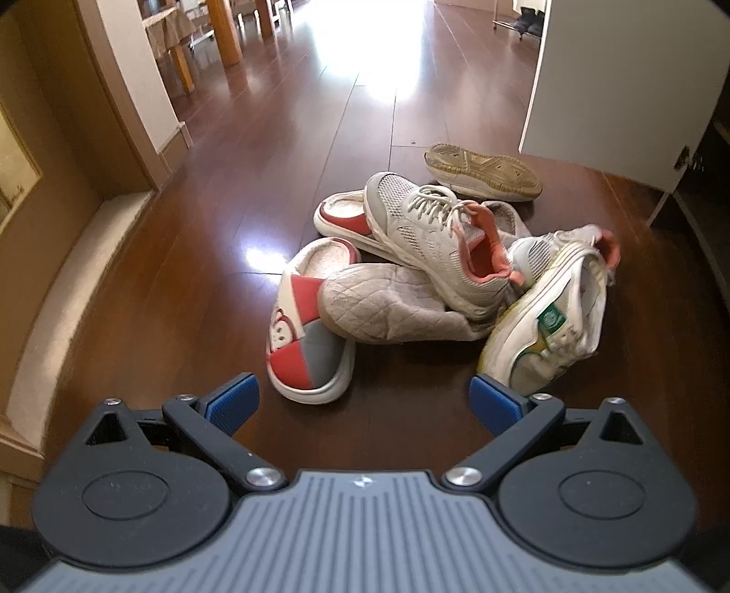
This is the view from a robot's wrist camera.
Is the distance from the camera to the spot at [546, 407] smaller than the distance from the camera to the spot at [125, 223]? Return a boolean.
true
Can you tell me which is farther away, the spot at [457, 241] or the spot at [369, 245]?
That's the spot at [369, 245].
Could you estimate how far the spot at [607, 356] is from the camera? Roughly is fine.
Estimated at 0.45m.
Roughly how far is the spot at [369, 245] from the spot at [457, 241] in the actual scene? Roughly is fine.
I'd say 0.21m.
does the spot at [153, 142] sit further than 0.3m away from the lens
Return a boolean.
true
